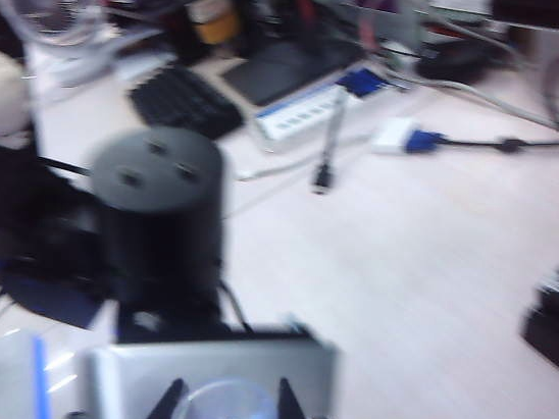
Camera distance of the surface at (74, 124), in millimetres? 1016 millimetres
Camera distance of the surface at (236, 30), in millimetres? 984 millimetres
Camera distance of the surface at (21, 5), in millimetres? 1181 millimetres
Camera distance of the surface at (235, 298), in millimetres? 457 millimetres
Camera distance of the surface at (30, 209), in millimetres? 234 millimetres
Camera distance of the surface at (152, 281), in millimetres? 162 millimetres
